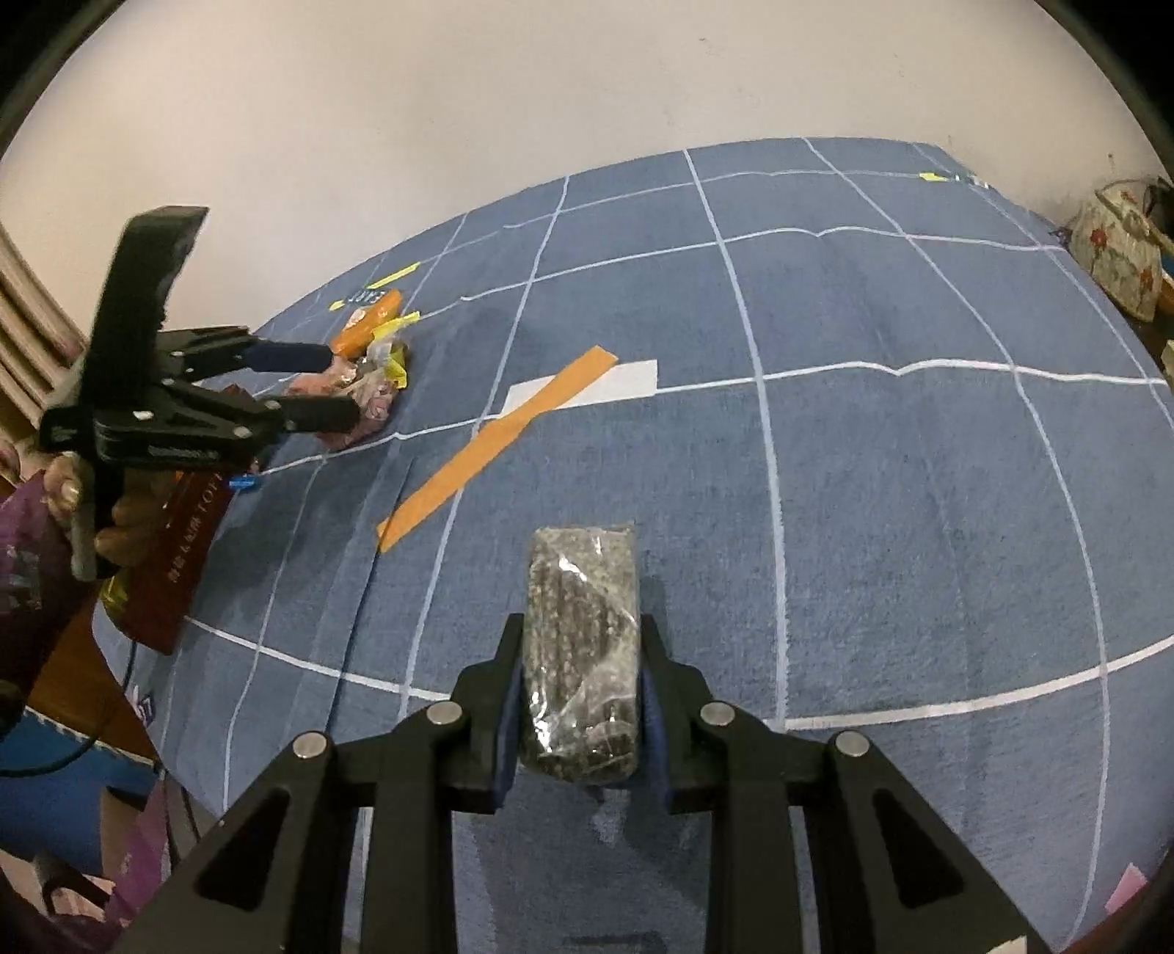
the dark snack pack span across ... 0.027 m
